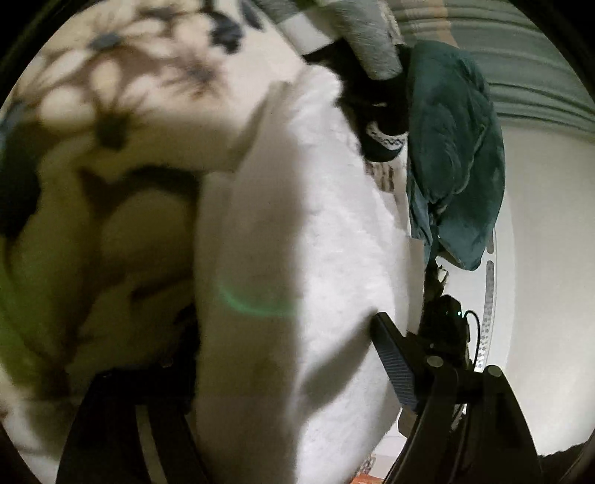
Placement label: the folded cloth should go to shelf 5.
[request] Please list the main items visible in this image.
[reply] Floral fabric, white cloth, dark teal fabric item, checked fabric, black gripper
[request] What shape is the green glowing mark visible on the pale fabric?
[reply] The green mark is a thin, curved arc.
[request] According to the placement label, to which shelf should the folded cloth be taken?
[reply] Shelf 5
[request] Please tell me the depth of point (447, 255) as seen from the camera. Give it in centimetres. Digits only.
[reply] 78.2
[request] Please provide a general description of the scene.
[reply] A black gripper extends into view over a soft white cloth lying beside a floral-patterned fabric. Further away are a dark teal fabric item, a checked fabric and a black item with a white pattern. A pale wall is visible at the side of the view.
